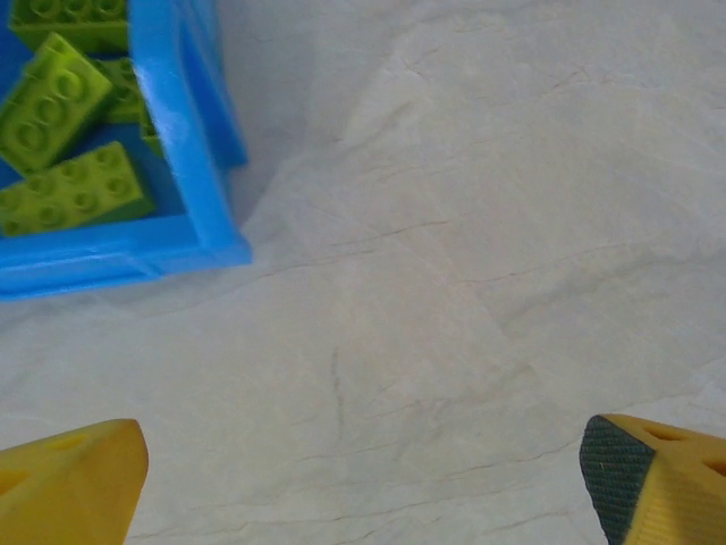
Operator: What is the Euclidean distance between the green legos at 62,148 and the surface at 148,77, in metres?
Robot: 0.125 m
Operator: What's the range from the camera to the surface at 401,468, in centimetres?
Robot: 20.1 cm
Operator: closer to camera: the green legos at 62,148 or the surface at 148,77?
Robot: the surface at 148,77
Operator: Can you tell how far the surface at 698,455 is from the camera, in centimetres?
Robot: 7.1 cm
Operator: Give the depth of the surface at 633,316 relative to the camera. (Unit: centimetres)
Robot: 21.8 cm
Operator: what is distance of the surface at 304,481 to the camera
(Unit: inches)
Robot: 7.8 in
